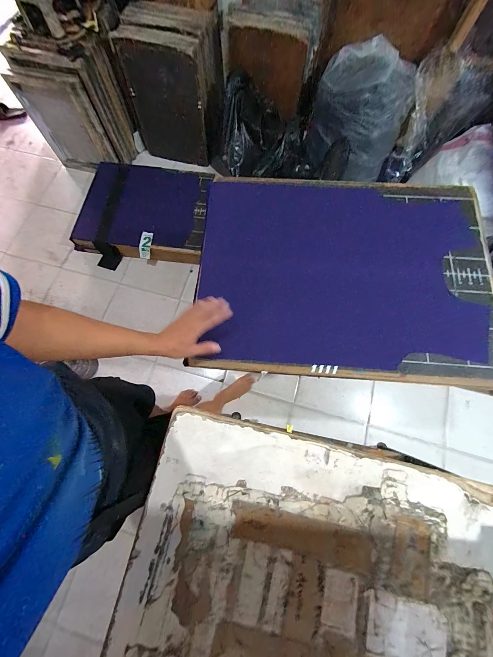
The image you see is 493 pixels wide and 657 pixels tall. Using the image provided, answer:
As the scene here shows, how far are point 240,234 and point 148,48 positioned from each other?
148.3 cm

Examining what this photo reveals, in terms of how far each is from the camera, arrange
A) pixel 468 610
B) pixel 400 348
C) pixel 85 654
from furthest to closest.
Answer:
pixel 85 654 > pixel 400 348 > pixel 468 610

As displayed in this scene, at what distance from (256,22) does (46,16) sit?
3.534ft

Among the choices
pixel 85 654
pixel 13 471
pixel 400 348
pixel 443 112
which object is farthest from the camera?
pixel 443 112

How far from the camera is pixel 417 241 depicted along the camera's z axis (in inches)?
28.02

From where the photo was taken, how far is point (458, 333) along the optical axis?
0.675 meters

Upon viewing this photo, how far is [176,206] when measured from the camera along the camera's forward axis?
5.135 ft

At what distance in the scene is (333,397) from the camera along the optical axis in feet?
4.514

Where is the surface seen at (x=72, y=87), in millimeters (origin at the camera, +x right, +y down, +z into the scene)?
(-957, -1330, 1332)

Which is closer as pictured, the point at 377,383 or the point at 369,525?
the point at 369,525

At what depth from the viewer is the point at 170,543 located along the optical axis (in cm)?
51.7

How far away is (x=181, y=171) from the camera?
1.671 metres

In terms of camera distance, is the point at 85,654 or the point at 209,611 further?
the point at 85,654

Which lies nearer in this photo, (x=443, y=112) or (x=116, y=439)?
(x=116, y=439)

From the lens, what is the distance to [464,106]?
1.292m

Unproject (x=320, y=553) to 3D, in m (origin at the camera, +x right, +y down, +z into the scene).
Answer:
(0.157, 0.477, 0.511)

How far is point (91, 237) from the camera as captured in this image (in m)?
1.484

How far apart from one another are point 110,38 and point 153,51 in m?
0.221

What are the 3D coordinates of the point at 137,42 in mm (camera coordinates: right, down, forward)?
(-605, -1593, 1345)

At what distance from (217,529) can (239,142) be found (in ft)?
6.291

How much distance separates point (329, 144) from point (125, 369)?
1685mm

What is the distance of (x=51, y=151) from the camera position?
175.5cm

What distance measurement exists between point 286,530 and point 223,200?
889 millimetres
